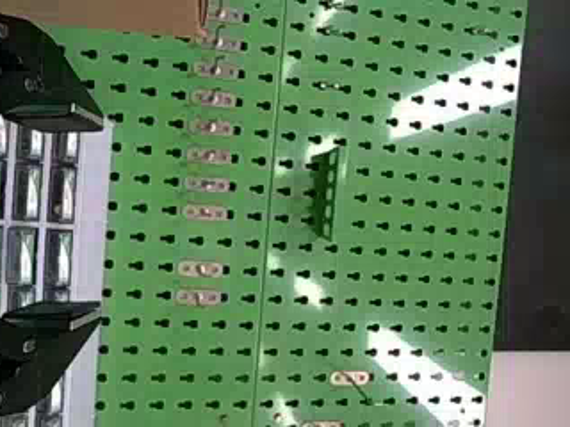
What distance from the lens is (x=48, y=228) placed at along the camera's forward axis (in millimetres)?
539

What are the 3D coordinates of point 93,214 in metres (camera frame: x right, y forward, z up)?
(-0.320, 0.625, -0.002)

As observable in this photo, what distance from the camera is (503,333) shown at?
3.356 feet

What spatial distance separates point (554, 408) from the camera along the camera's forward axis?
1091 millimetres

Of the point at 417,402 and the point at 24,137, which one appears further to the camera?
the point at 417,402

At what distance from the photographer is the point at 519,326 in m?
1.033

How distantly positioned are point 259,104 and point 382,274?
447 mm

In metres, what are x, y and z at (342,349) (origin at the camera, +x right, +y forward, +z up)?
(0.124, 0.831, -0.294)

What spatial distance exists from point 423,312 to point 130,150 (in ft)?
2.309

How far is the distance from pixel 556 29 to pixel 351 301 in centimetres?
181.1

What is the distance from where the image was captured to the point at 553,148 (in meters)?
1.874

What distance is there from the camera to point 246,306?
775mm

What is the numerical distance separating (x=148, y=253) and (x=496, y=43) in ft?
2.876

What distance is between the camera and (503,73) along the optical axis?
2.891 ft

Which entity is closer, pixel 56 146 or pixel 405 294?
pixel 56 146

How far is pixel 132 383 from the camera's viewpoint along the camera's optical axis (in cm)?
73.3

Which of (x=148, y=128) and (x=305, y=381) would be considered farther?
(x=305, y=381)

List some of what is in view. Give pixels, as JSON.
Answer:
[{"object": "box", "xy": [120, 15]}]
